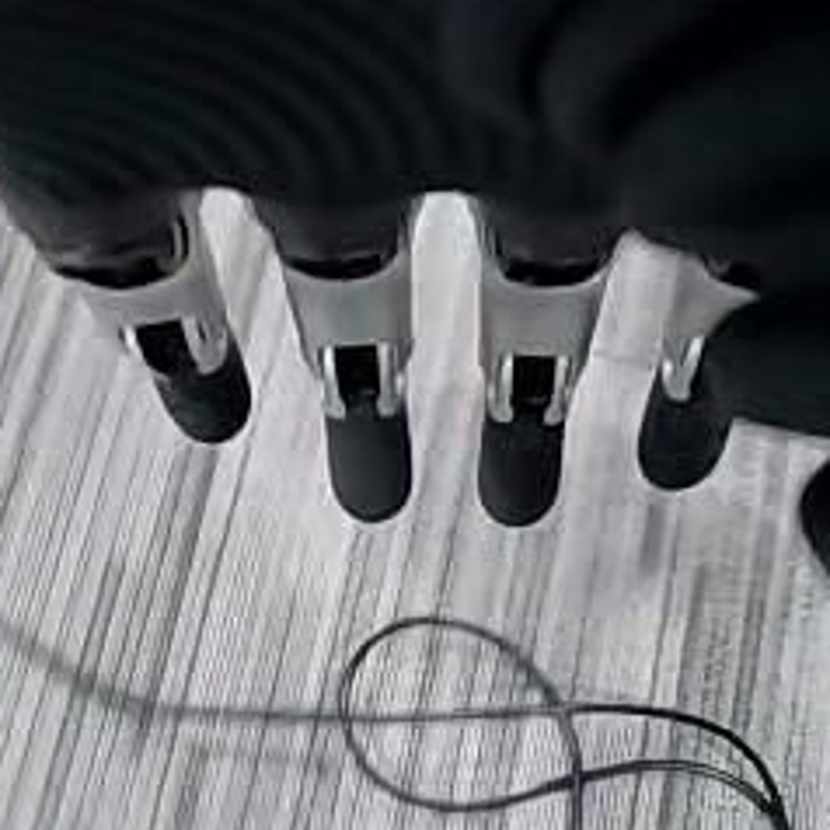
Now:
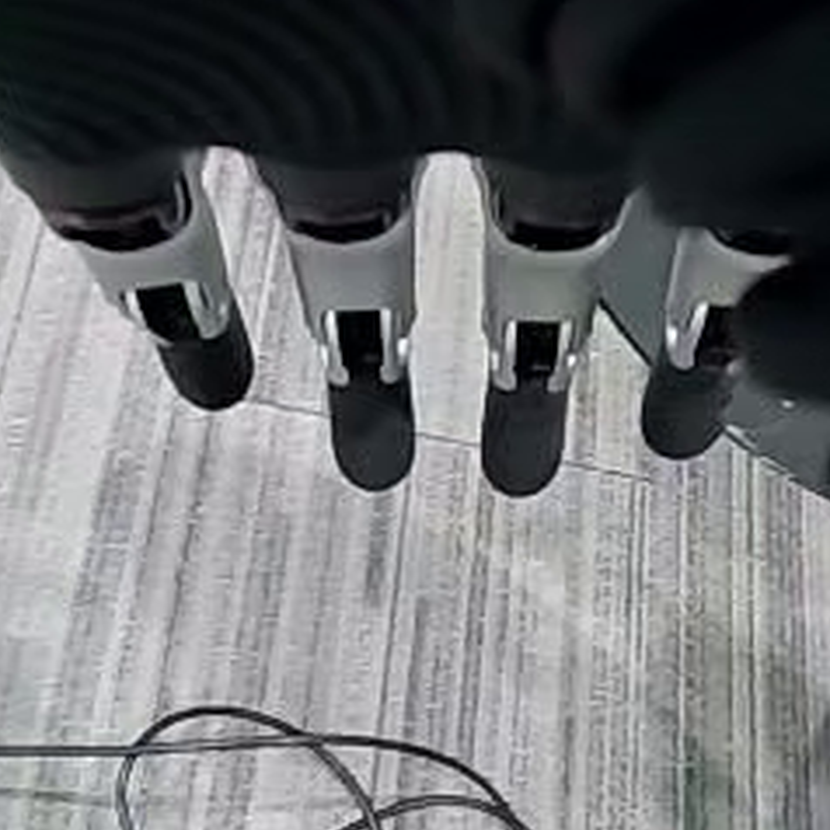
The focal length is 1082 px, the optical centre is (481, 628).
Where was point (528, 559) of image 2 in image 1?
hidden
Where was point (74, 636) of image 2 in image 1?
[349, 589]
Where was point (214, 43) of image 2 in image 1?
on the gripper
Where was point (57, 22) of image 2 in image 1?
on the gripper
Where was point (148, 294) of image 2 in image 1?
on the gripper
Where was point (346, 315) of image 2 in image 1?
on the gripper
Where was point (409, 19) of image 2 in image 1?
on the gripper
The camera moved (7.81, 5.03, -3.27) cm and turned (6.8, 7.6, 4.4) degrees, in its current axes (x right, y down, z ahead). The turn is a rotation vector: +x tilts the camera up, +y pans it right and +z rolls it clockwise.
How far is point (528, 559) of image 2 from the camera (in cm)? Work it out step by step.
Match in image 1: hidden, so can't triangulate
Depth ≈ 67.8 cm
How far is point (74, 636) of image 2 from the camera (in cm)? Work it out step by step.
Match in image 1: (349, 589)
Lens distortion: small
With the camera's turn undone = (349, 589) rotated by (-6.8, -7.6, -4.4) degrees = (202, 735)
Shift in x = 202 − 74 = 128 px
Pixels from centre = 202 − 481 = -279 px
Depth = (focal length × move right − pixels from centre × move ahead) ÷ shift = (1082 × 7.81 − (-279) × (-3.27)) ÷ 128 = (8450.42 − 912.33) ÷ 128 = 7538.09 ÷ 128 = 58.9 cm
